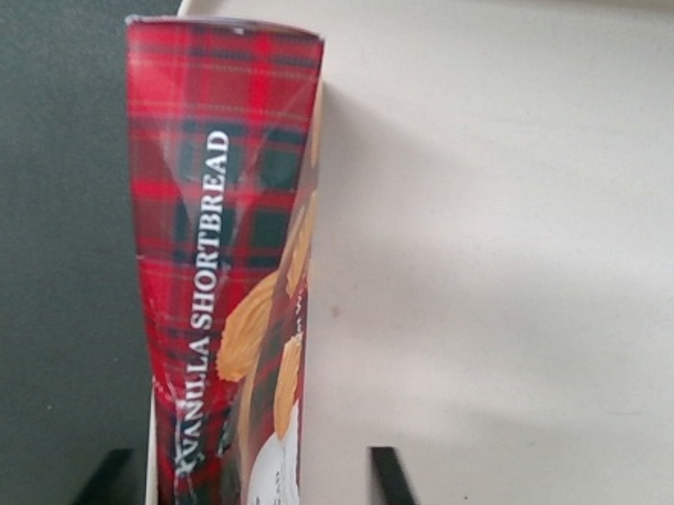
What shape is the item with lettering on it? It is a long, narrow rectangular box.
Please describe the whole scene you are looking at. A red and dark green tartan shortbread box with pictures of biscuits on it lies along the left edge of a cream tray. The rest of the tray in view looks empty, and a dark surface shows on the left. My two dark gripper tips are at the bottom of the view.
Report fingertip-to-red cookie box seen at <218, 318> range. I need it in inches. approx. 2.4 inches
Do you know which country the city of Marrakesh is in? Morocco
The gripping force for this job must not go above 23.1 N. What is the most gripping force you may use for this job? 23.1 N
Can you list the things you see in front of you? I see a red tartan box of vanilla shortbread, a cream tray, a dark surface and the dark tips of my gripper.
Which direction along each gripper axis, and how far, to get the fingertips on the cream tray seen at <531, 209> in inches? right: 4.1 inches / up: 2.6 inches / forward: 3.0 inches
